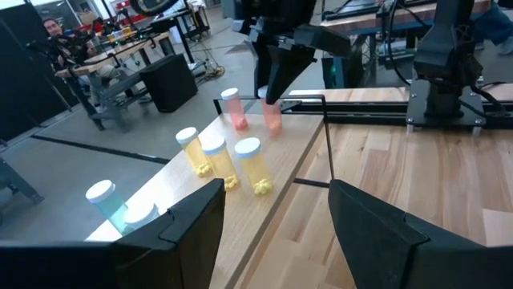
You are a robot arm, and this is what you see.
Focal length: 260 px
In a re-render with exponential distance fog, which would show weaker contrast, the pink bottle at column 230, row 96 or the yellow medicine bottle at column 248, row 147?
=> the pink bottle
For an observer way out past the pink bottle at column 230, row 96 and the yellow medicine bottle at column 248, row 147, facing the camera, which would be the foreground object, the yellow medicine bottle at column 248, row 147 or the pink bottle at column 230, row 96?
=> the pink bottle
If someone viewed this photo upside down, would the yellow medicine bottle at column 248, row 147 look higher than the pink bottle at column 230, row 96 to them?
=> yes
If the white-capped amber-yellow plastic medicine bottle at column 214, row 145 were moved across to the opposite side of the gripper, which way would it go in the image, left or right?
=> right
